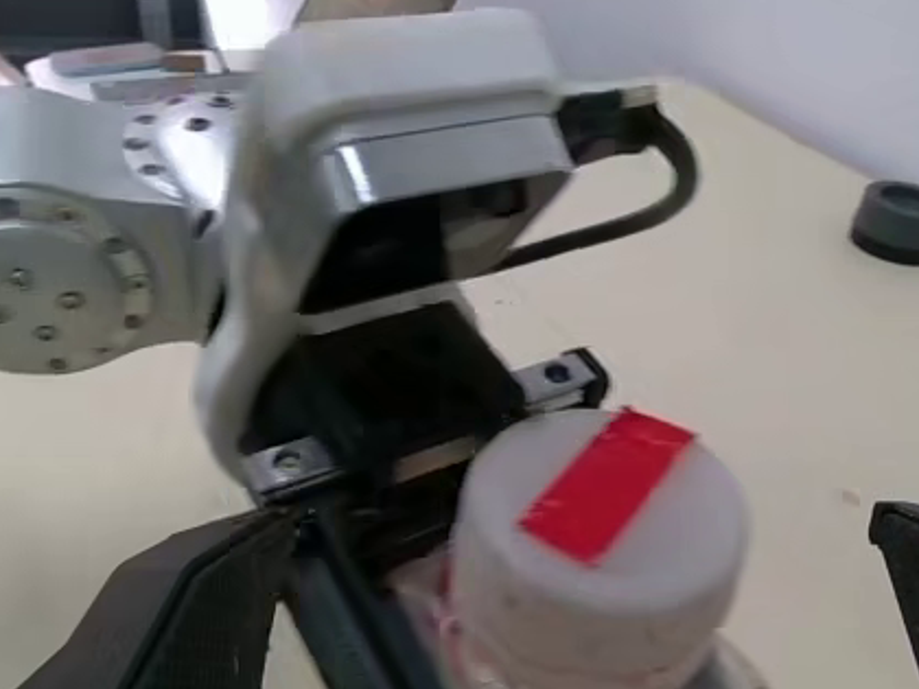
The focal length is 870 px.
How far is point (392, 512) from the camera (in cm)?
16.1
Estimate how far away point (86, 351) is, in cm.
22.0
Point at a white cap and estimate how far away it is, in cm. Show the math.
Location: (605, 637)
Edges: (458, 520), (727, 605)
Apparent span = √((727 - 458)² + (605 - 520)²) = 282 px
Actual span ≈ 3.7 cm
Depth = focal length × actual span / apparent span = 870 × 3.7 / 282 = 11.4 cm
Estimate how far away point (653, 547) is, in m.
0.11
